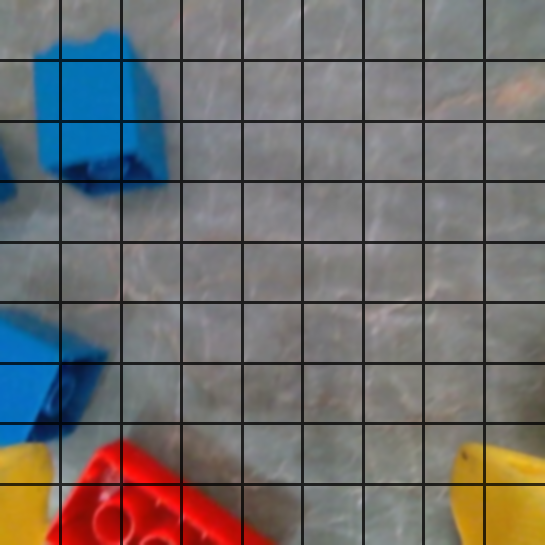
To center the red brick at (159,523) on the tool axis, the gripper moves 2.7 cm to the left and 5.1 cm down.
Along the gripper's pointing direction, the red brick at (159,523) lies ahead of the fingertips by 2.7 cm.
